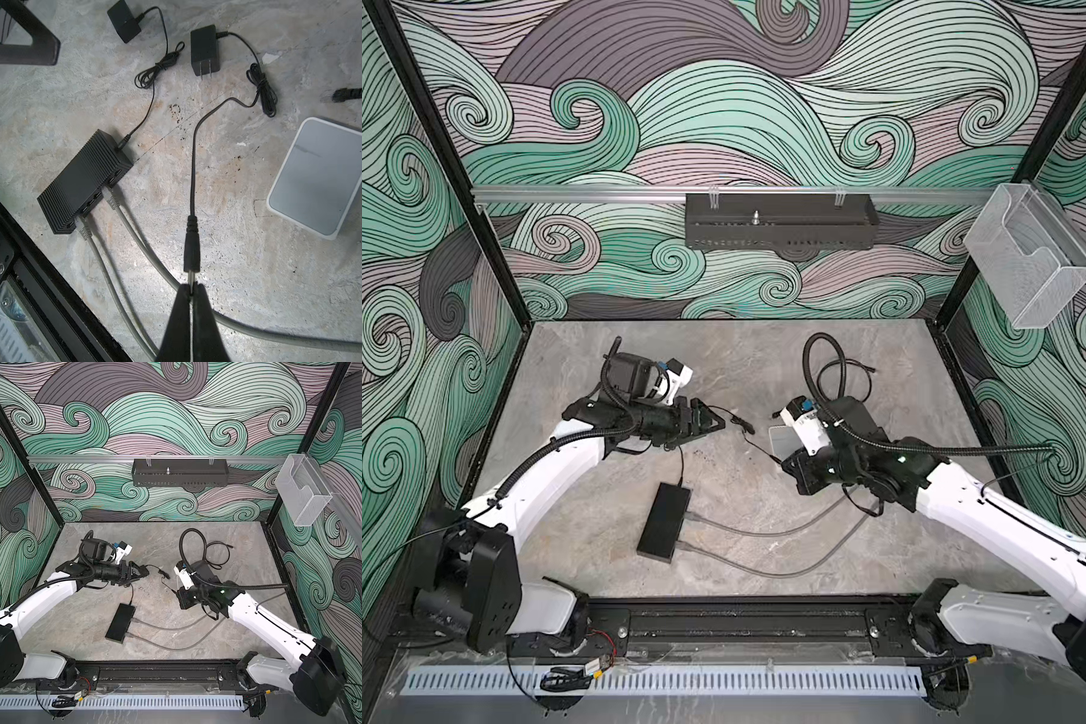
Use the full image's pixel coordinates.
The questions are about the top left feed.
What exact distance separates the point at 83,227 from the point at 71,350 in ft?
0.51

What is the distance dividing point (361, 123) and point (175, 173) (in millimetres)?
219

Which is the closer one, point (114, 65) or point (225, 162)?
point (225, 162)

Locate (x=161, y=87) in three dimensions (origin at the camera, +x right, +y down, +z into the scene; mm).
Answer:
(-28, -132, 308)

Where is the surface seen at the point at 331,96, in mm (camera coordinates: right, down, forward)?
(173, -91, 225)

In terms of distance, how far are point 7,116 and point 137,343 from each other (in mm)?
459

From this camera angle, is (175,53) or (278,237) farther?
(175,53)

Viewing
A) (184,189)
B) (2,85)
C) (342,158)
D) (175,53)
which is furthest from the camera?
(2,85)

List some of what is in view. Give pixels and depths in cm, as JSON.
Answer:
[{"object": "power adapter", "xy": [203, 50], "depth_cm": 26.4}, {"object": "plug", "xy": [192, 247], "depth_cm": 10.1}, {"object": "white switch", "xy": [322, 177], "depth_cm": 19.8}]

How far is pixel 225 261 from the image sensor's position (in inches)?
9.33

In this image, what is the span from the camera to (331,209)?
19.0 cm

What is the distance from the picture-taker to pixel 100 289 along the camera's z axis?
0.946 feet

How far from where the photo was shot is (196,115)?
280mm

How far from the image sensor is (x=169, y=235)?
0.871 feet

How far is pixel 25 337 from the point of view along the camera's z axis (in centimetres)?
31.4

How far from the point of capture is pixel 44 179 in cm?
36.0

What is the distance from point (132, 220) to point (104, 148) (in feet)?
0.33

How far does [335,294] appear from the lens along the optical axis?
0.644 ft
